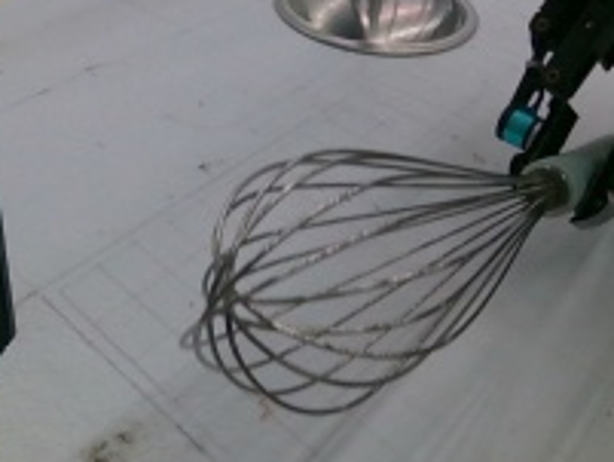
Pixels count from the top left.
- the whisk at (346, 270) observed depth: 29 centimetres
- the spot at pixel (349, 172) observed depth: 34 centimetres
- the spot at pixel (175, 111) observed depth: 37 centimetres
- the spot at pixel (56, 227) observed depth: 29 centimetres
- the spot at pixel (429, 87) observed depth: 41 centimetres
- the spot at pixel (429, 19) observed depth: 47 centimetres
- the spot at pixel (200, 439) compared to the spot at pixel (459, 10), nearer: the spot at pixel (200, 439)
